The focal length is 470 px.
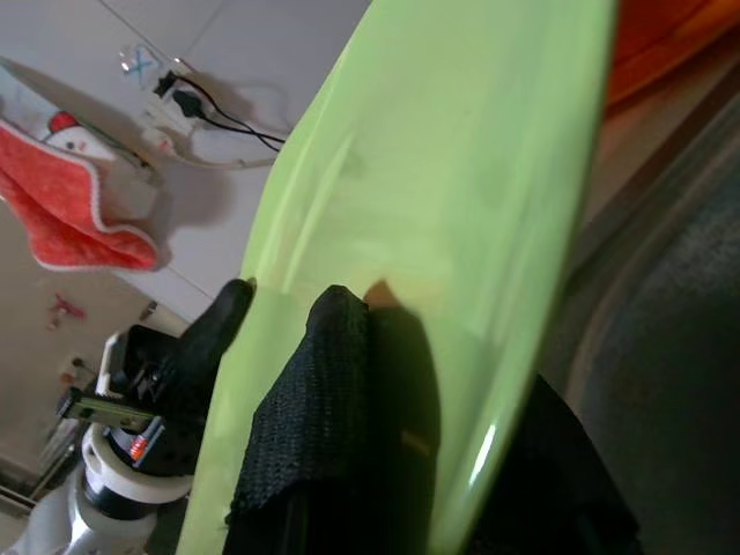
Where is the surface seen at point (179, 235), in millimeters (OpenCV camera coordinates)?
(-332, -61, 830)

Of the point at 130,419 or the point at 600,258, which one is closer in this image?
the point at 600,258

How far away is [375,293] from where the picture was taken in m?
0.105

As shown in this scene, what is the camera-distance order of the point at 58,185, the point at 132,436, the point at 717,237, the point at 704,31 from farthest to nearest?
the point at 58,185 → the point at 132,436 → the point at 704,31 → the point at 717,237

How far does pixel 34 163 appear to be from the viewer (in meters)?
0.680

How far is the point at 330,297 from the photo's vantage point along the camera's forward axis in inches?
3.39

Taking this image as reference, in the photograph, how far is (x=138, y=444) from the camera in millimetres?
237

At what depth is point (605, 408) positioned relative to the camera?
0.165 m

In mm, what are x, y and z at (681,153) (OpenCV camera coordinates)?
(130, -47, 186)

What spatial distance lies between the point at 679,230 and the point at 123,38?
79.6cm

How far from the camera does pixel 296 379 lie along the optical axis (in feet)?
0.217

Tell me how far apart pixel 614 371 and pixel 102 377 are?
0.286m

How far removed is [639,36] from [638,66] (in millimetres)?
15

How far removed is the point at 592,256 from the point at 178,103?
0.675 metres

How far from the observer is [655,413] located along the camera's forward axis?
16.8cm

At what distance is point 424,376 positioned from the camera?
74 mm

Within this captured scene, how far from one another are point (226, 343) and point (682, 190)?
220 millimetres

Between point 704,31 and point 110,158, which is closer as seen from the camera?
point 704,31

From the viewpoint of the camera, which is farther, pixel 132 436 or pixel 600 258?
pixel 132 436

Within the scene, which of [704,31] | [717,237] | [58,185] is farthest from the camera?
[58,185]

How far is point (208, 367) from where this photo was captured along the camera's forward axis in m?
0.246

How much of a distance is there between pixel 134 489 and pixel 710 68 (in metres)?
0.340

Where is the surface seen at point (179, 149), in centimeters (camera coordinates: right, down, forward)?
(-30.5, -19.8, 76.2)
